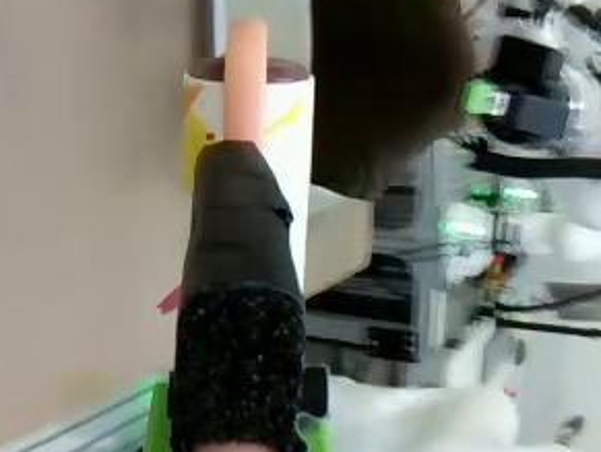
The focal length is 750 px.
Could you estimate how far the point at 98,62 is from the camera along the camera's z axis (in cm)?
51.2

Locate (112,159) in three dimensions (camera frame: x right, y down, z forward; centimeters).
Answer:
(-13.8, -4.9, 54.0)

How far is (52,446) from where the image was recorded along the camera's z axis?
51.6 cm

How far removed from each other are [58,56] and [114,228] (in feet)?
0.461

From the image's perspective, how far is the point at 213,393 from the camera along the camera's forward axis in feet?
0.386

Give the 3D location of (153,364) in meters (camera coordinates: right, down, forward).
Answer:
(-0.120, 0.117, 0.612)

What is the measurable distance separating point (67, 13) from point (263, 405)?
427mm

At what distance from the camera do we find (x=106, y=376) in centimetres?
56.4

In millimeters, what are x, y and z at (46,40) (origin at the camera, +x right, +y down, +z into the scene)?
(-166, -124, 466)

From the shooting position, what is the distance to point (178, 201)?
2.025ft

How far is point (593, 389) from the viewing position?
10.765ft

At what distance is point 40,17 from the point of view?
456mm

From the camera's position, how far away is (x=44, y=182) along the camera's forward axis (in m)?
0.480

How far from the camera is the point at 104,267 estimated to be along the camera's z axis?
0.546 m
